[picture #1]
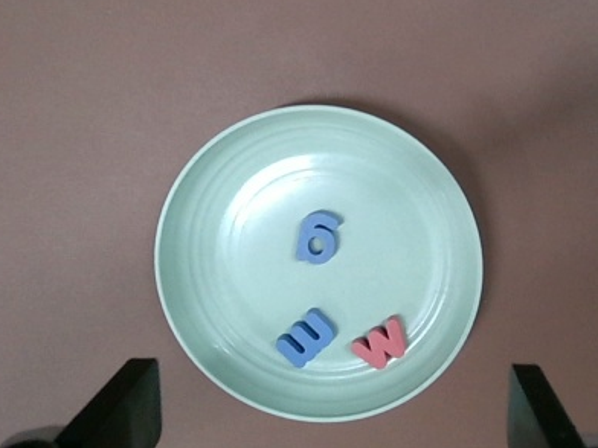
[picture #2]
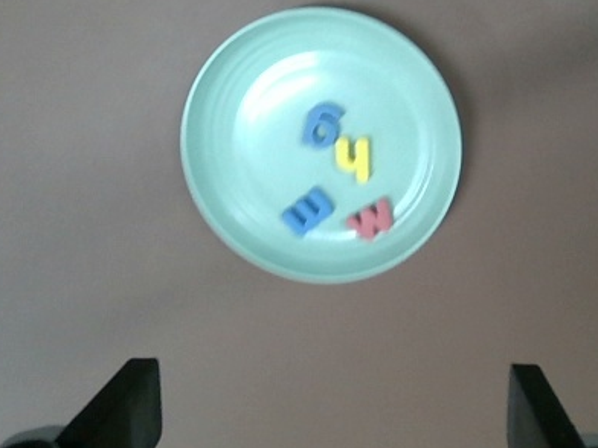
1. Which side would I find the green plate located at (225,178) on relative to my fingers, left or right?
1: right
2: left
2
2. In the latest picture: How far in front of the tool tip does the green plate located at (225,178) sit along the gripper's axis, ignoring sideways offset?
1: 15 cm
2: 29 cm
2
